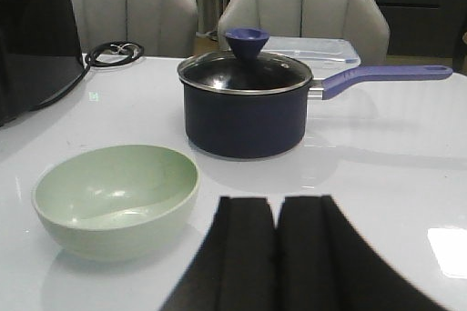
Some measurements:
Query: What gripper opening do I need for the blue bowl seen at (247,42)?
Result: Roughly 4.5 cm
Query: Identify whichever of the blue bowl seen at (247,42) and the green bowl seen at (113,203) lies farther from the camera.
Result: The blue bowl
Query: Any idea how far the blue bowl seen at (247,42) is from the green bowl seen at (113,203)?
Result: Roughly 23.3 cm
